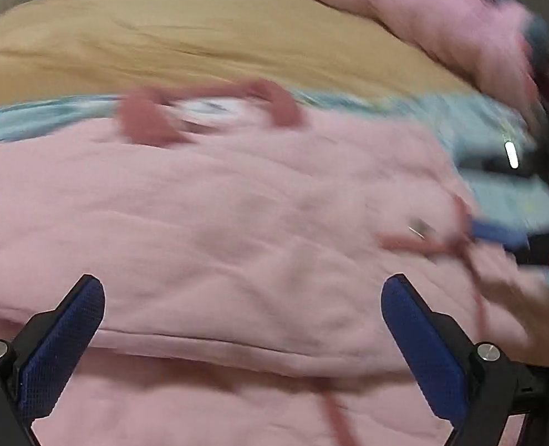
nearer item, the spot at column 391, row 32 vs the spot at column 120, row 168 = spot at column 120, row 168
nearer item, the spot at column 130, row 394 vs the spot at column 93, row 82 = spot at column 130, row 394
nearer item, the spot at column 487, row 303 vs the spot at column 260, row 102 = spot at column 487, row 303
